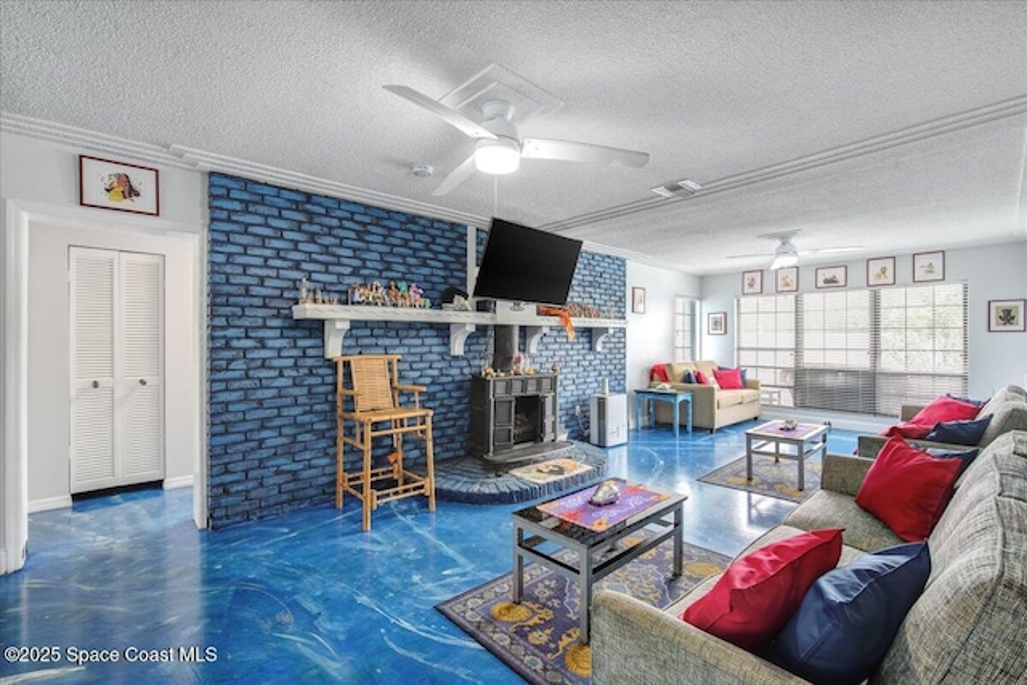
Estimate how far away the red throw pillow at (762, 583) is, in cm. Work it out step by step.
Edges: (723, 640), (838, 528)
True size ≈ 38.9 cm
Size in pixels = sqrt((838 - 723)^2 + (640 - 528)^2) = 161 px
Focal length ≈ 480 px
Depth = focal length * true size / size in pixels = 480 * 38.9 / 161 = 116.0 cm
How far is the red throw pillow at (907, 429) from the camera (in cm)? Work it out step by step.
Edges: (886, 429), (931, 432)
True size ≈ 29.7 cm
Size in pixels = sqrt((931 - 886)^2 + (432 - 429)^2) = 45 px
Depth = focal length * true size / size in pixels = 480 * 29.7 / 45 = 316.8 cm
